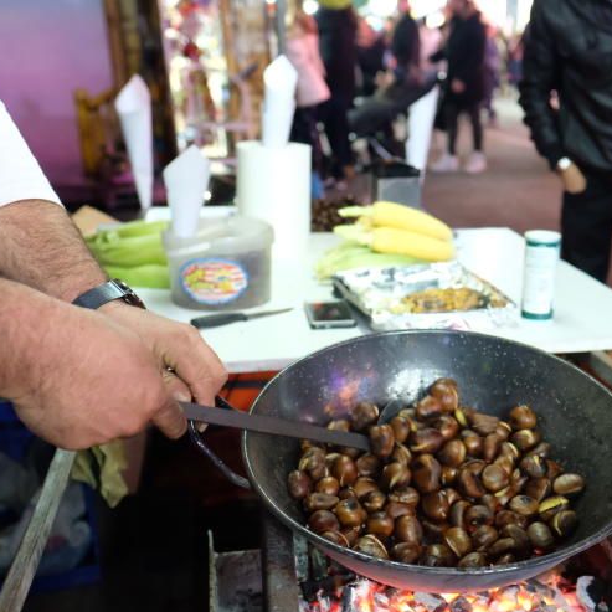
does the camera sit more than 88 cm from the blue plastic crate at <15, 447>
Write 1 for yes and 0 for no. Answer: 1
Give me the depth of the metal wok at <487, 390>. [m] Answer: About 1.031 m from the camera.
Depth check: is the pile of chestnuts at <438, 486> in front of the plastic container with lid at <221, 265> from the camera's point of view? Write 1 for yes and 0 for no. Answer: 1
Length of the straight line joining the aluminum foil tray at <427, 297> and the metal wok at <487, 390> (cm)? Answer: My estimate is 31.0 cm.
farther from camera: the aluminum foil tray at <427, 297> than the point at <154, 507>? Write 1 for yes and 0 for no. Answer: 0
